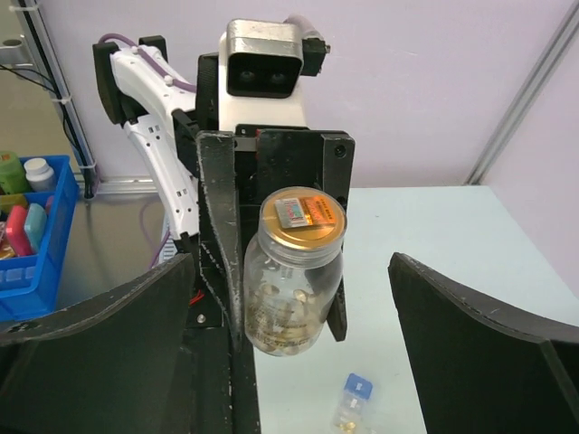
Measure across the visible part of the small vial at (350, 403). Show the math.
True size ≈ 3.7 cm
Edge pixels: (340, 400), (363, 407)
Size in pixels = √((363 - 340)² + (407 - 400)²) = 24 px
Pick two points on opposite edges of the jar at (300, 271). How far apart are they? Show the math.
True size ≈ 4.9 cm
Edge pixels: (244, 267), (341, 275)
Size in pixels = √((341 - 244)² + (275 - 267)²) = 97 px
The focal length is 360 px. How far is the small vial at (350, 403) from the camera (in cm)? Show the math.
Distance = focal length · true size / size in pixels = 360 · 3.7 / 24 = 55.5 cm
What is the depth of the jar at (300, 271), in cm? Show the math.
Distance = focal length · true size / size in pixels = 360 · 4.9 / 97 = 18.2 cm
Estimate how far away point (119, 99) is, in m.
0.49
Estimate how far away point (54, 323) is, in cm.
7.6
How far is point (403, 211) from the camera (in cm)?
88.5
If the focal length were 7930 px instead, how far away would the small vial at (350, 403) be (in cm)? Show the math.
Distance = focal length · true size / size in pixels = 7930 · 3.7 / 24 = 1222.5 cm
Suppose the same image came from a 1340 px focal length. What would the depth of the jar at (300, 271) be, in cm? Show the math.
Distance = focal length · true size / size in pixels = 1340 · 4.9 / 97 = 67.7 cm
